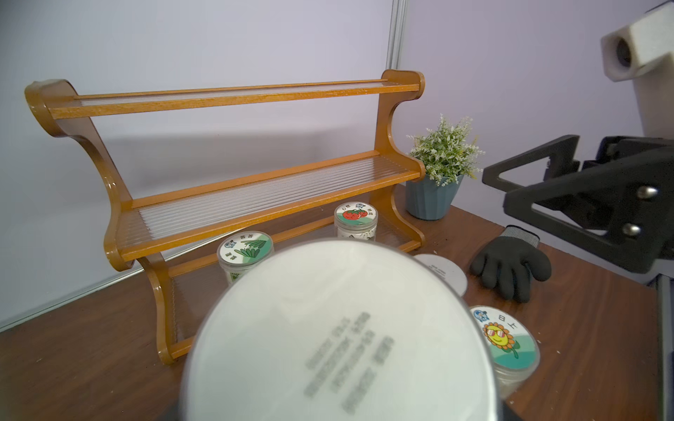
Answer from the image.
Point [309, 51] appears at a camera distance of 21.7 in.
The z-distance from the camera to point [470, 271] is 18.7 in.
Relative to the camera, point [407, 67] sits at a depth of 27.8 in.
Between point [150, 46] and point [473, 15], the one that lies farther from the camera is point [473, 15].
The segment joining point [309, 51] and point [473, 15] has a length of 15.3 in.
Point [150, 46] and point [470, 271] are 26.6 in apart.
